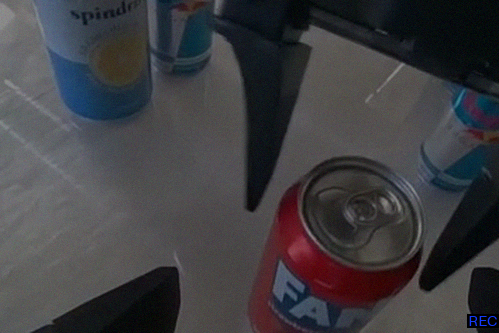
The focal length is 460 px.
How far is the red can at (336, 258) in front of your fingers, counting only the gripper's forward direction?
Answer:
6 cm
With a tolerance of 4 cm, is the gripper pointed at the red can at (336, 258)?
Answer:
yes
